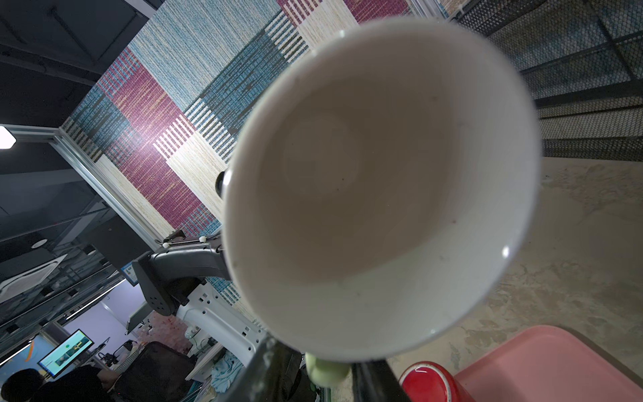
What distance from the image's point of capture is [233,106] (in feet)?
2.19

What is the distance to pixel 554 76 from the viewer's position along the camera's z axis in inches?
18.22

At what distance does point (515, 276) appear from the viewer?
15.31 inches

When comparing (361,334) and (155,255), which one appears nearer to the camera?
(361,334)

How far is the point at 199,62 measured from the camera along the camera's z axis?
0.64m

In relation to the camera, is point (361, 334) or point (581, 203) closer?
point (361, 334)

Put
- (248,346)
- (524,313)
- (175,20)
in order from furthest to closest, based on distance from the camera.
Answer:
(175,20)
(248,346)
(524,313)

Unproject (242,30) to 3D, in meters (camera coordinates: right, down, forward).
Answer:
(-0.210, -0.436, 0.627)

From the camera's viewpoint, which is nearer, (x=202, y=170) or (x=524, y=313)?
(x=524, y=313)

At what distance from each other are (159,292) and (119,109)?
22.75 inches

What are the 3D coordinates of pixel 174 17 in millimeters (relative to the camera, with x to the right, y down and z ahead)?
(-394, -464, 619)

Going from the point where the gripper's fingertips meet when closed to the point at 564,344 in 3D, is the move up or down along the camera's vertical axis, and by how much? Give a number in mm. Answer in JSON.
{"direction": "down", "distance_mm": 121}

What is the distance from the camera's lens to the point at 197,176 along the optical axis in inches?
27.98

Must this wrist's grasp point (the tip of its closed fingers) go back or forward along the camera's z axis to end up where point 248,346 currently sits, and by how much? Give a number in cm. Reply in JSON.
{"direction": "forward", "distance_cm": 33.2}

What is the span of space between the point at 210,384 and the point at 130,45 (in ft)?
3.44

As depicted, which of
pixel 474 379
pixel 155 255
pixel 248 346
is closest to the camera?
pixel 474 379

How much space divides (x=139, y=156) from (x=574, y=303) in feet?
3.34

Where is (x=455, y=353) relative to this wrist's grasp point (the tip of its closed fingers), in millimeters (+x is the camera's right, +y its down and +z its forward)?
(224, 184, 270)

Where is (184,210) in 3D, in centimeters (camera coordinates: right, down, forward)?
(-43.3, 3.8, 73.4)

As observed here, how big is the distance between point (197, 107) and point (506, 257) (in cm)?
77.9

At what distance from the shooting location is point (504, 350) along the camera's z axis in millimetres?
317

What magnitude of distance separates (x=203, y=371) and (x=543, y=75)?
1.32m

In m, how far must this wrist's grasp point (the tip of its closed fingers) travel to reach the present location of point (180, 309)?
0.44

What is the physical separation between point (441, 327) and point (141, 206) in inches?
35.52

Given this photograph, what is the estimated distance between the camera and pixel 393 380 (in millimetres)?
62

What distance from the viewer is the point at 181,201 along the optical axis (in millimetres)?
727

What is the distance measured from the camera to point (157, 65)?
645mm
